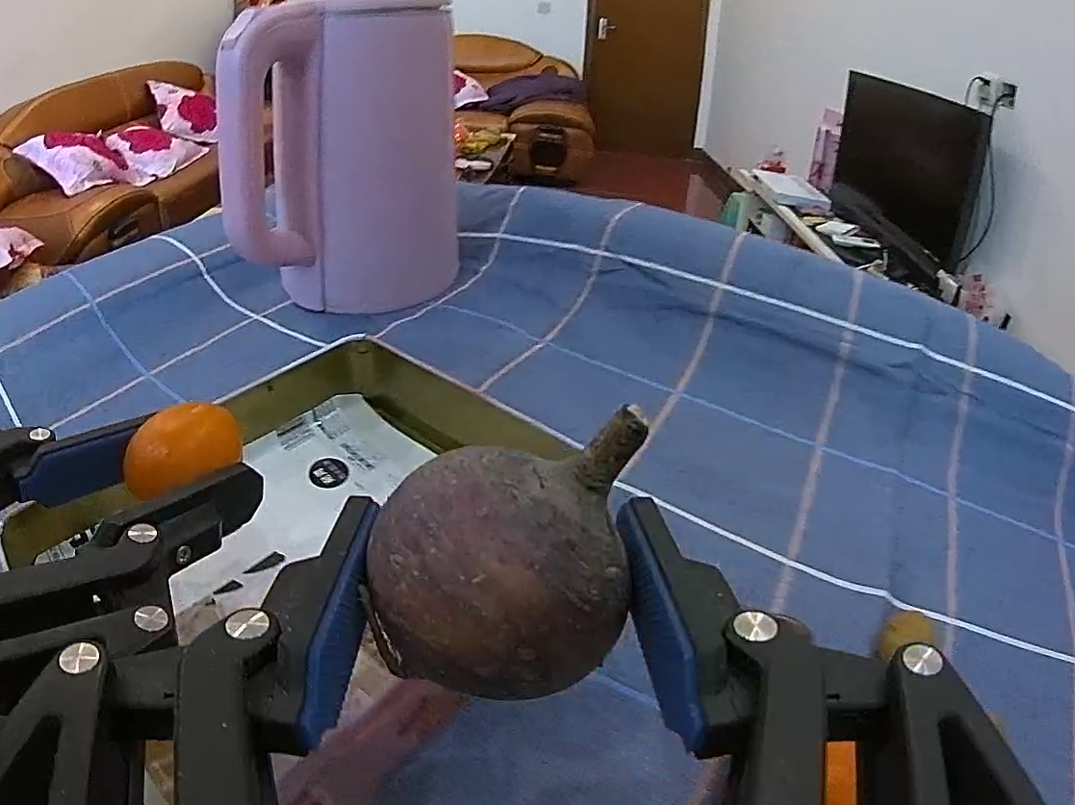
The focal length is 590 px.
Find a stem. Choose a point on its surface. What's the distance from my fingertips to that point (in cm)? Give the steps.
Where the fingertips would meet: at (499, 519), depth ≈ 12.9 cm
Stem: at (598, 465), depth ≈ 9.9 cm
Forward = object depth - fingertip depth = 9.9 - 12.9 = -3.0 cm
Right of the fingertips ≈ 1.7 cm
Down from the fingertips ≈ -1.8 cm
Total distance = √(forward² + right² + down²) = √((-3.0)² + 1.7² + (-1.8)²) = 3.9 cm
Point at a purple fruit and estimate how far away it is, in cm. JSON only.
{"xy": [497, 561], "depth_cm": 8.6}
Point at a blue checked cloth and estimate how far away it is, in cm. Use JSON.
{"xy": [865, 452], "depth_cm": 28.2}
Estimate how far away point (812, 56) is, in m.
2.192
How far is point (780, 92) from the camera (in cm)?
261.4
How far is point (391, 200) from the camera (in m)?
0.371
